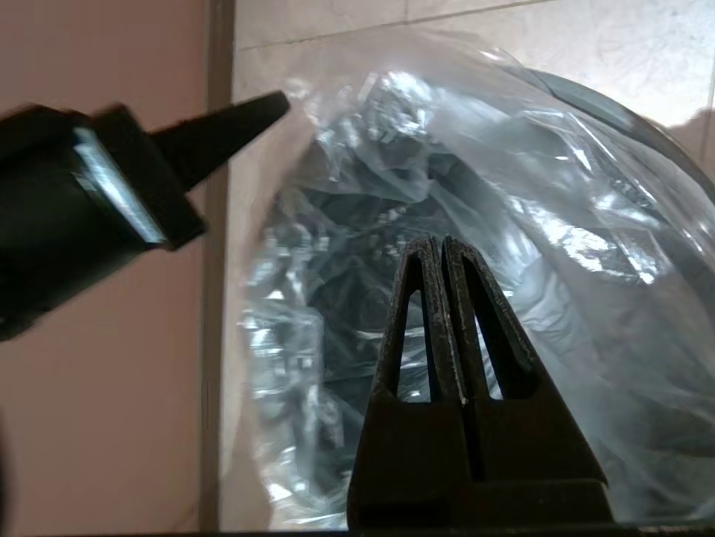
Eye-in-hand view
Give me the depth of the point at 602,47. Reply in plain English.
Its depth is about 40.0cm.
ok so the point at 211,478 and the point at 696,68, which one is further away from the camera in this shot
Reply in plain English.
The point at 211,478 is more distant.
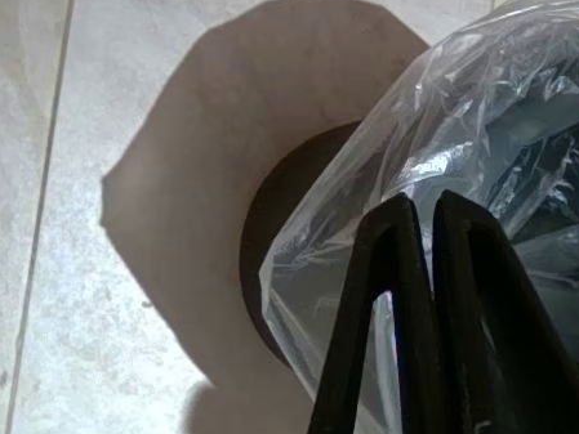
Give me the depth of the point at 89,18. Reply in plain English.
Its depth is about 55.7cm.
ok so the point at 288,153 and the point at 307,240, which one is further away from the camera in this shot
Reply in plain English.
The point at 288,153 is more distant.
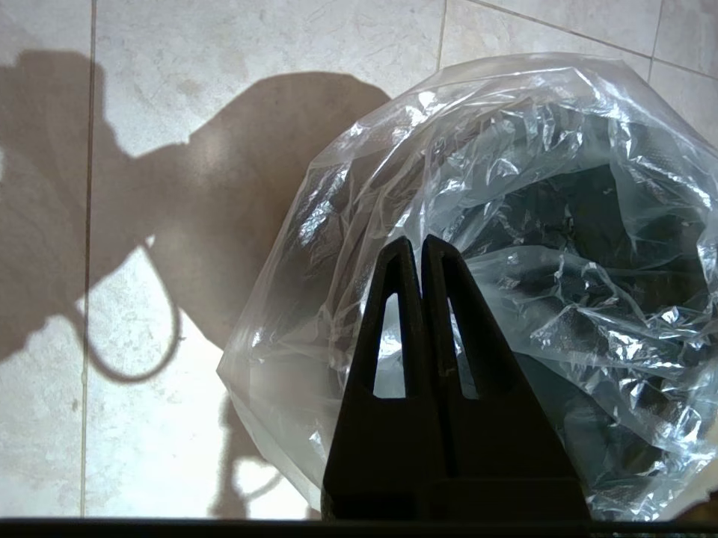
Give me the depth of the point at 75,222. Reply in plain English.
Its depth is about 39.9cm.
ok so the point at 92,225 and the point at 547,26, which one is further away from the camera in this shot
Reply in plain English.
The point at 547,26 is more distant.
